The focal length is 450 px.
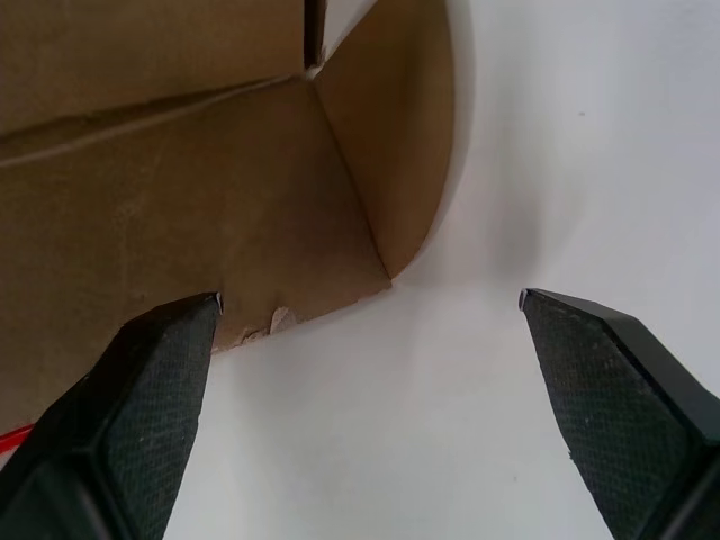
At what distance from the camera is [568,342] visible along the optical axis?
84 mm

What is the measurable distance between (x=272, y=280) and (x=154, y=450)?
0.05m

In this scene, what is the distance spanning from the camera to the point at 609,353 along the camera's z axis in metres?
0.07

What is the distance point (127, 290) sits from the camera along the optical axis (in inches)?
4.06

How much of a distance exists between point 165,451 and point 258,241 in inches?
2.18

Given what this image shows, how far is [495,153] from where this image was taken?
0.11 m

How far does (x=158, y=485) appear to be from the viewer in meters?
0.07

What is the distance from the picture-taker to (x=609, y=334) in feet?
0.23

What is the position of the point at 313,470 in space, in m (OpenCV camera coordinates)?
(-0.009, 0.046, 0.102)

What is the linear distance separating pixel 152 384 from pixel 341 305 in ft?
0.18

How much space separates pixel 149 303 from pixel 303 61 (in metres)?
0.07

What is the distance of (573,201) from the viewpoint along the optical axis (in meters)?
0.11

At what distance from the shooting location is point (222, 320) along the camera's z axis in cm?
10.5

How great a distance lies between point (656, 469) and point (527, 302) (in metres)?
0.04

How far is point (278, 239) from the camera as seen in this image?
0.11 m

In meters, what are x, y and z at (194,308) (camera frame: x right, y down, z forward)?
(-0.031, 0.007, 0.085)

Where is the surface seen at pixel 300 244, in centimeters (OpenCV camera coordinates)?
(-1.3, -0.6, 11.3)

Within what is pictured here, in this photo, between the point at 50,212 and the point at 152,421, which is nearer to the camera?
the point at 152,421

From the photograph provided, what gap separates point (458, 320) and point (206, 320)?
0.06 m

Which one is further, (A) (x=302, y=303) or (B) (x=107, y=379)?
(A) (x=302, y=303)
